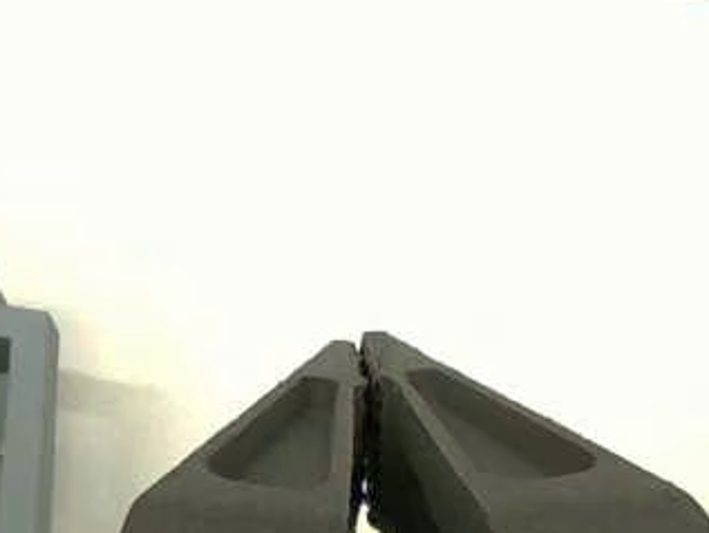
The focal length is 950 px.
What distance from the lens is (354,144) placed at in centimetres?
54.3

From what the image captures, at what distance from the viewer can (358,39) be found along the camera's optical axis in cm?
58.7

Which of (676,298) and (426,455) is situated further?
(676,298)

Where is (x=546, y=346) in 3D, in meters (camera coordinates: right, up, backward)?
(0.094, -0.039, -0.481)

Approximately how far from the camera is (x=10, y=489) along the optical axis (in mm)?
346

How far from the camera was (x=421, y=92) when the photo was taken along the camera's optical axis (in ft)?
1.85

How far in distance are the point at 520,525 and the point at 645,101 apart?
52.3 cm

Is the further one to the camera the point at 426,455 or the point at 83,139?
the point at 83,139

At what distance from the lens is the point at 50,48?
1.892 feet

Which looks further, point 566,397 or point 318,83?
point 318,83

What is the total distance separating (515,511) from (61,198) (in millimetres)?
474

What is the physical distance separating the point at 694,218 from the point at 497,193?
4.16 inches

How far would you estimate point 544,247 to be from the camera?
1.676ft

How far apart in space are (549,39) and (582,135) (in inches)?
3.04

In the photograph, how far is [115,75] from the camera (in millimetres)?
566

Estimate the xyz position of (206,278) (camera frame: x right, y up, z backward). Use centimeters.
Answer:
(-7.8, -0.6, -49.5)

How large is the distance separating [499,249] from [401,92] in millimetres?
119

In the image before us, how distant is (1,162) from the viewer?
53.0 cm

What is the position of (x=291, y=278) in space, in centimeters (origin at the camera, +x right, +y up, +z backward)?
(-3.3, -0.6, -49.6)

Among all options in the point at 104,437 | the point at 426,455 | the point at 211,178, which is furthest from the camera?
the point at 211,178

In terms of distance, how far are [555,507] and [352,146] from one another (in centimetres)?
46.8

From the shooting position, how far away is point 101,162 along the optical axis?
1.746 ft

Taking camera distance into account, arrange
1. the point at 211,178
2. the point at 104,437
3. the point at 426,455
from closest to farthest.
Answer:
the point at 426,455 → the point at 104,437 → the point at 211,178
